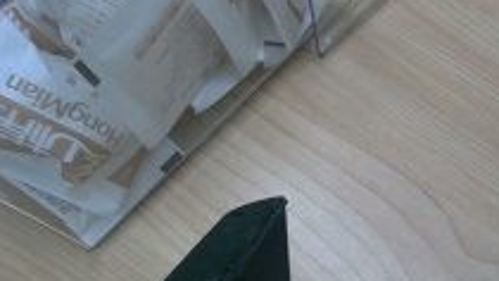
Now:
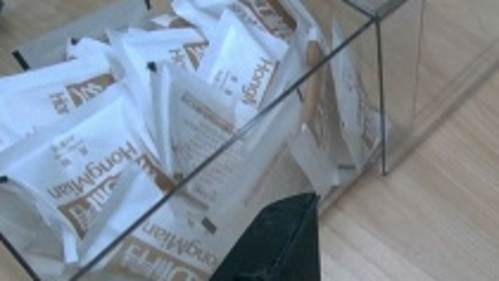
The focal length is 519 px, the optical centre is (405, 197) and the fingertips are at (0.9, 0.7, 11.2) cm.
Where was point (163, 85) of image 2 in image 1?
out of view
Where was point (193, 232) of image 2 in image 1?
[76, 92]
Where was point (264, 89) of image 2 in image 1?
out of view
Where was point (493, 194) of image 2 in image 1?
[443, 71]
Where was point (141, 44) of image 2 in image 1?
out of view
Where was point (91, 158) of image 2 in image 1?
out of view
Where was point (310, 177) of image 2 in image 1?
[225, 43]
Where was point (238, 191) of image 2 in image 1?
[126, 36]
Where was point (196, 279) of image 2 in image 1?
[84, 150]
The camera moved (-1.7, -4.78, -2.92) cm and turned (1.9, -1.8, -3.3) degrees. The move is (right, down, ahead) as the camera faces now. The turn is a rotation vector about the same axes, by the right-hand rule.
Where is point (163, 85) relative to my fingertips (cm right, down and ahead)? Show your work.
In image 1: out of view, so can't triangulate
Depth by eye ~ 19.2 cm
Right of the camera = (x - centre x) * depth / focal length = (163 - 405) * 19.2 / 519 = -9.0 cm
Down from the camera = (y - centre y) * depth / focal length = (85 - 197) * 19.2 / 519 = -4.1 cm
From the fingertips = (right, down, depth) - fingertips = (-9.0, -4.1, 19.2) - (0.9, 0.7, 11.2) = (-9.9, -4.8, 8.0) cm
If I closed now, would that point be between the fingertips? no
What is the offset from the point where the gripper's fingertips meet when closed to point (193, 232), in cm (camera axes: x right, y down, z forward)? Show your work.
In image 1: (76, 92)
Lens distortion: small
Corrected for the turn = (76, 92) rotated by (-1.9, 1.8, 3.3) degrees = (106, 94)
Parallax in y = 94 - 232 = -138 px
Pixels from centre = 94 - 197 = -103 px
Depth = (focal length * move down - pixels from centre * move ahead) / parallax = (519 * (-4.78) - (-103) * (-2.92)) / (-138) = (-2480.82 - 300.76) / (-138) = -2781.58 / (-138) = 20.2 cm
Right of the camera = (x - centre x) * depth / focal length = (193 - 405) * 20.2 / 519 = -8.3 cm
Down from the camera = (y - centre y) * depth / focal length = (232 - 197) * 20.2 / 519 = 1.4 cm
From the fingertips = (right, down, depth) - fingertips = (-8.3, 1.4, 20.2) - (0.9, 0.7, 11.2) = (-9.2, 0.7, 9.0) cm
If I closed now, would that point be between the fingertips? no
